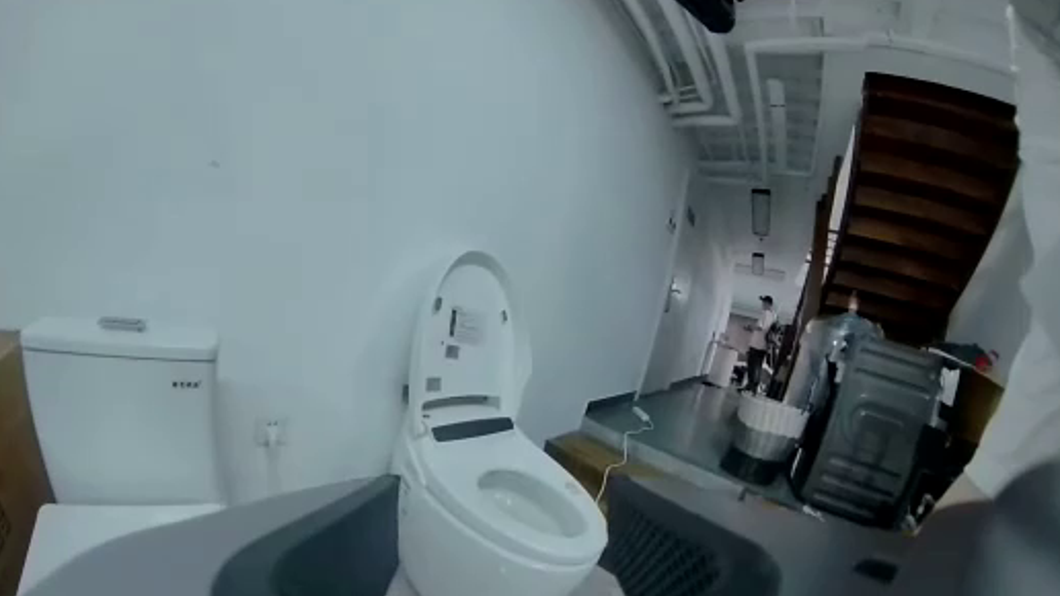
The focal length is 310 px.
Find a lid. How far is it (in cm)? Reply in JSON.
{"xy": [469, 346], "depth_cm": 93.3}
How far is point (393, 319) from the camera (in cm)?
83.8
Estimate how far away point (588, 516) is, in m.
0.68
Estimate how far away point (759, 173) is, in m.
2.27
